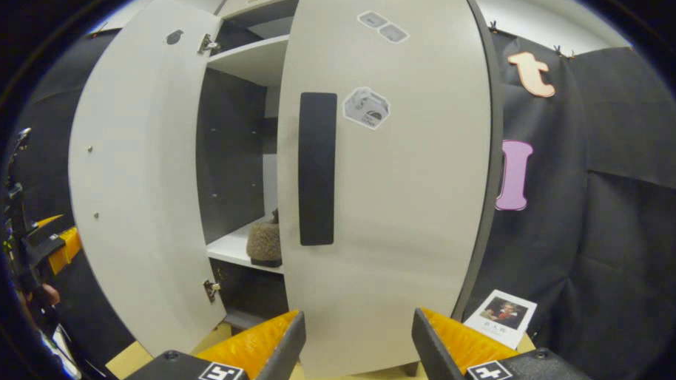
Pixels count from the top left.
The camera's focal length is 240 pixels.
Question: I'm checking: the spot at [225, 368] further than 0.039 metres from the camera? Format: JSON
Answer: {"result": true}

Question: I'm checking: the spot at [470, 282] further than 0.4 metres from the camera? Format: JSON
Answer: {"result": false}

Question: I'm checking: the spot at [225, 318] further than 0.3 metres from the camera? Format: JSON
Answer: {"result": true}

